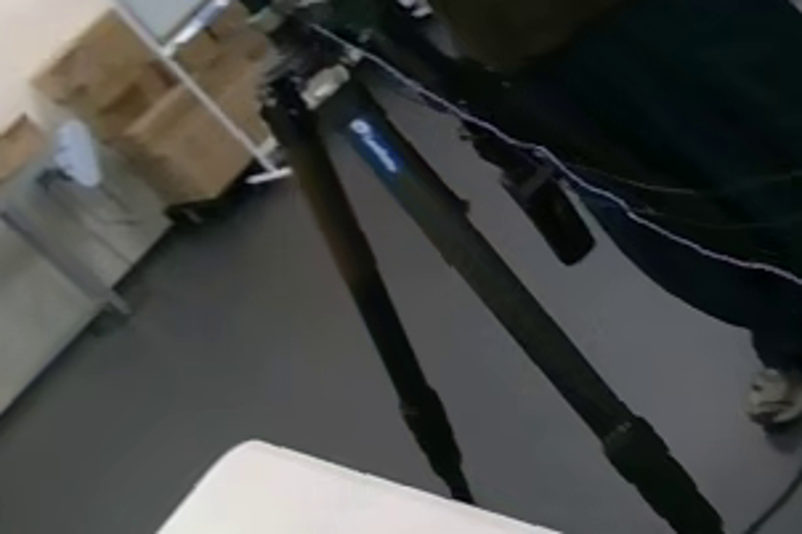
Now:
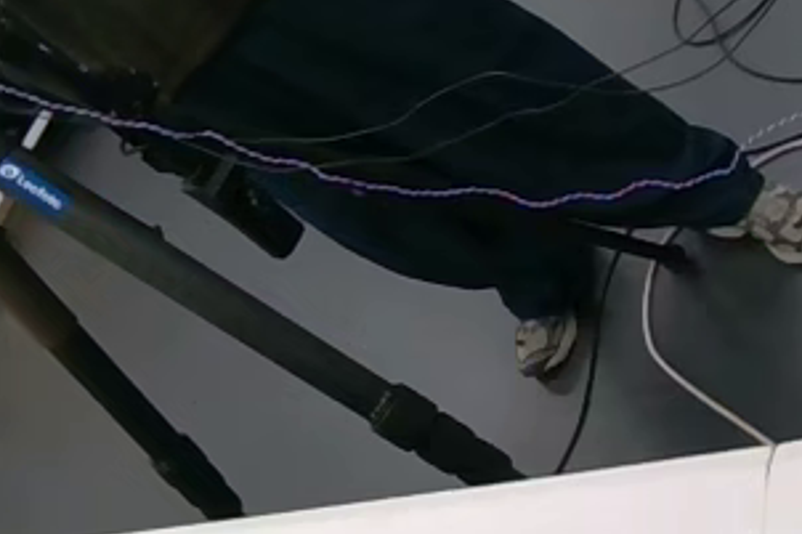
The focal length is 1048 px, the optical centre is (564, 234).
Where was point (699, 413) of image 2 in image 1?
out of view
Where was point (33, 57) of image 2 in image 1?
[408, 36]
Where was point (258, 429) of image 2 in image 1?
[490, 377]
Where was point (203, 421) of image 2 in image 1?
[443, 351]
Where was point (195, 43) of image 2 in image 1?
[543, 36]
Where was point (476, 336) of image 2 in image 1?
[716, 362]
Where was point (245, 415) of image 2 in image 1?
[482, 360]
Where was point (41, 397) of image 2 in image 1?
[312, 279]
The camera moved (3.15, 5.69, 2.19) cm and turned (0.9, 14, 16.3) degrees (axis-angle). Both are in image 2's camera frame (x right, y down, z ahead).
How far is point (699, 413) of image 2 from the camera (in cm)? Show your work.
Same point in image 1: out of view, so can't triangulate
Estimated depth: about 136.0 cm
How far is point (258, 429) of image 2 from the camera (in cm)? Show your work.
Same point in image 1: (490, 377)
Lens distortion: small
Corrected for the turn = (490, 377) rotated by (-0.9, -14, -16.3) degrees = (275, 453)
Disparity in y = 453 - 429 = 24 px
Pixels from centre = 453 - 234 = 219 px
Depth = (focal length * move down - pixels from centre * move ahead) / disparity = (1048 * 5.69 - 219 * 2.19) / 24 = (5963.12 - 479.61) / 24 = 5483.51 / 24 = 228.5 cm
